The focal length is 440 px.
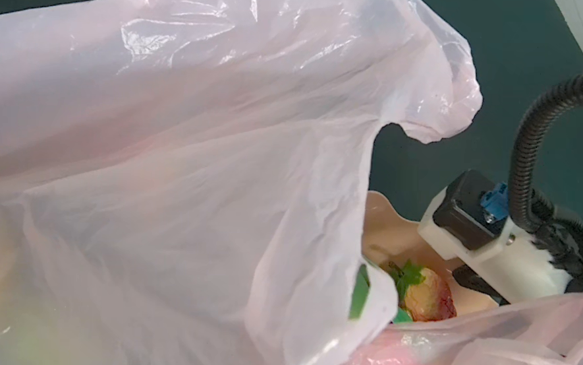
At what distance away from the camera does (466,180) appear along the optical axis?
10.35 inches

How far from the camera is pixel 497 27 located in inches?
22.87

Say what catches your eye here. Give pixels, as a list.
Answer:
- plastic bag (139,152)

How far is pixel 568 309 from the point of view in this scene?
217 mm

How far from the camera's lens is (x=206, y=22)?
0.22 m

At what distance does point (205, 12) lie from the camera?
21.4 cm

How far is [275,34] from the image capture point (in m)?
0.22

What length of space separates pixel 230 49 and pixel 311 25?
43 millimetres

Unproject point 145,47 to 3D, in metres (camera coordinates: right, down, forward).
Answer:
(-0.074, -0.064, 0.219)

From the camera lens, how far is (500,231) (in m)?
0.25

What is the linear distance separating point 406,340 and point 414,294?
0.387 ft

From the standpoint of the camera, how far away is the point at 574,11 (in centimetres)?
67.7

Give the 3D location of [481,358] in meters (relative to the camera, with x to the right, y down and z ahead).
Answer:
(0.086, 0.073, 0.207)
